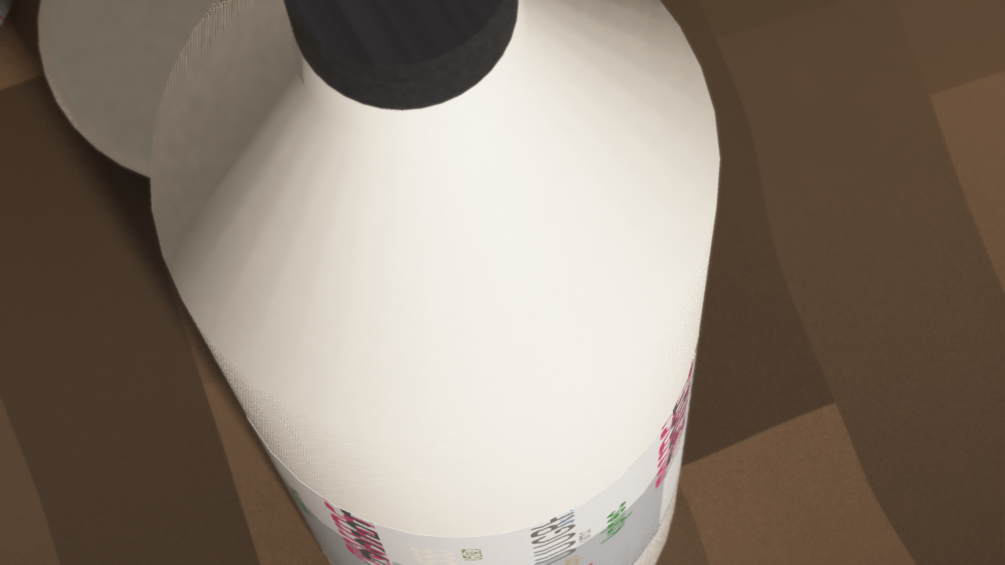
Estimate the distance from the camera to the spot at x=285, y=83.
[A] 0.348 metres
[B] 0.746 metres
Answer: [A]
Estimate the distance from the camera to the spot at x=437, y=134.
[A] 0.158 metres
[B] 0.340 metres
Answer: [B]
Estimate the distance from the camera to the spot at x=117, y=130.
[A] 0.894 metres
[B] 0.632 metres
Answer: [B]
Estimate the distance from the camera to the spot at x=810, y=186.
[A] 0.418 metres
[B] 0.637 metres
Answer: [B]
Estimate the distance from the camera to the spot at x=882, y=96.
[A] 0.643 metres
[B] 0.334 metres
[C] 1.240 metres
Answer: [A]
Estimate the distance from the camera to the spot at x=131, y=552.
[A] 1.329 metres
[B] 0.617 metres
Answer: [B]
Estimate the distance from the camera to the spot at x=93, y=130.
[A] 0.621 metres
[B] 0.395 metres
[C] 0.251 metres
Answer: [A]
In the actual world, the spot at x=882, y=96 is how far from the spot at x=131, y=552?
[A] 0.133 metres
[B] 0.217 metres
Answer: [B]
